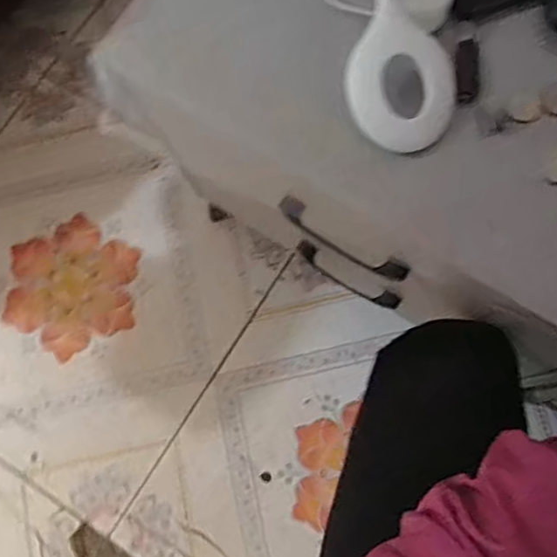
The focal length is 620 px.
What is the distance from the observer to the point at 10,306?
942 millimetres

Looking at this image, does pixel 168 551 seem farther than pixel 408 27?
Yes

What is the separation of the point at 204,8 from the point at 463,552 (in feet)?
1.390

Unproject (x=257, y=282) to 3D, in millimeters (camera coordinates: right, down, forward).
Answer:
(-30, 5, 904)

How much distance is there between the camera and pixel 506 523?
29.2cm

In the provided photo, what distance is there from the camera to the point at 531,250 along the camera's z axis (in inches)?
20.16

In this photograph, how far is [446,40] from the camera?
478 mm

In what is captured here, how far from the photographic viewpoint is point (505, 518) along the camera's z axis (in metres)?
0.293

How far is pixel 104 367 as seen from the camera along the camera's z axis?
90.8cm

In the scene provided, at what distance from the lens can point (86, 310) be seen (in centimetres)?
92.9

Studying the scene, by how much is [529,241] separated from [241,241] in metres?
0.486

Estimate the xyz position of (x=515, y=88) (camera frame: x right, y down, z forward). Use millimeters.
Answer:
(179, -143, 455)

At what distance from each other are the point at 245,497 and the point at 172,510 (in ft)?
0.329

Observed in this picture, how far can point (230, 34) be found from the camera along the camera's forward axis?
0.487 m

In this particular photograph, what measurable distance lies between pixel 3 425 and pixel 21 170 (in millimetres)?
384

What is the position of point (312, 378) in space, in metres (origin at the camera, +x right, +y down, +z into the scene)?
(0.049, 0.139, 0.866)

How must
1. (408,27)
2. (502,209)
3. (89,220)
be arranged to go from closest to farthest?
(408,27) → (502,209) → (89,220)

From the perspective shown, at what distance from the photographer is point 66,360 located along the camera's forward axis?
91.5cm

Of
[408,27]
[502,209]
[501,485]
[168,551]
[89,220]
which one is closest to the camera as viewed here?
[501,485]

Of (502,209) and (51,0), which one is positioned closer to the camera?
(502,209)

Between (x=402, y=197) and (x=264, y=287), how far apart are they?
0.350 metres

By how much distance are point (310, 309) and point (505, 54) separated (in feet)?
1.596
